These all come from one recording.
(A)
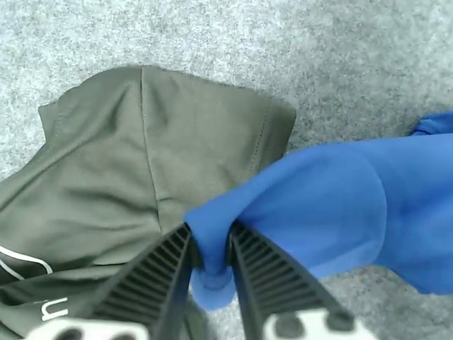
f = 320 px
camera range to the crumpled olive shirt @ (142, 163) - 0.196 m
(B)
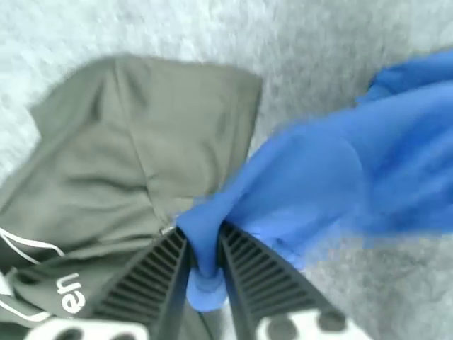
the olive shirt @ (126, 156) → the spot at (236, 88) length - 0.087 m
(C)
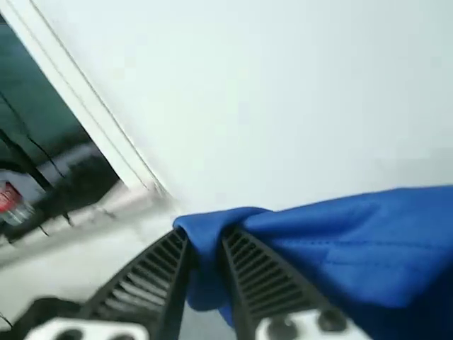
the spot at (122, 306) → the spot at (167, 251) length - 0.026 m
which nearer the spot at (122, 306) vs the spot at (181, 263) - the spot at (122, 306)
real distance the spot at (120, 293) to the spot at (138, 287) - 0.005 m
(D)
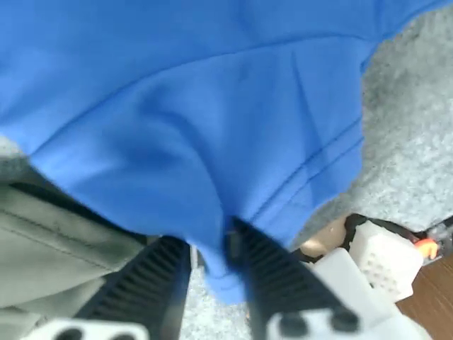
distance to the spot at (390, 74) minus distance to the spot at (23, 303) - 0.033 m
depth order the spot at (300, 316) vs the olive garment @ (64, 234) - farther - the olive garment @ (64, 234)
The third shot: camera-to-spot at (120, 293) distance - 0.087 m
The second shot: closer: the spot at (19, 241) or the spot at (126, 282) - the spot at (126, 282)
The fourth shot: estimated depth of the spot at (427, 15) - 0.139 m
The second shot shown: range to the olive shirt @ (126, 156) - 0.219 m
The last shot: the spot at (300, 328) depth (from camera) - 0.072 m
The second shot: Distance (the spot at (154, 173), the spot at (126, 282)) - 0.136 m
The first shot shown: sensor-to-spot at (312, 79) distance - 0.191 m
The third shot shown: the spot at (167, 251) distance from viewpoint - 0.107 m
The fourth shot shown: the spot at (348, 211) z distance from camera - 0.196 m
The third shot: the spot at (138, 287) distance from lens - 0.090 m
